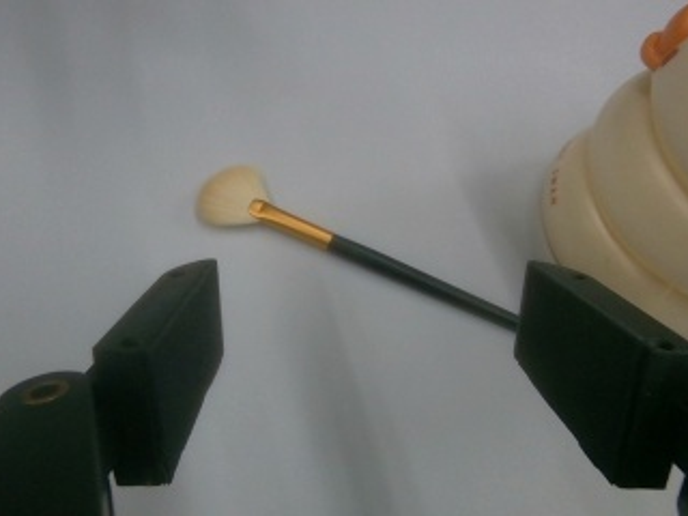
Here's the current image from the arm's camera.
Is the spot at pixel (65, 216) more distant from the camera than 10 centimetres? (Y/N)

Y

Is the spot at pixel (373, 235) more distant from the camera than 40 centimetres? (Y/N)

N

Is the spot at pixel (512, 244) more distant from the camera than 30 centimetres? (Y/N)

N

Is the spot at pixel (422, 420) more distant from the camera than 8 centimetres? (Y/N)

Y

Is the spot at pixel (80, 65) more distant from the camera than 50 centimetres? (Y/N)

N

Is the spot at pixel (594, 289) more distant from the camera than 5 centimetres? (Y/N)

Y

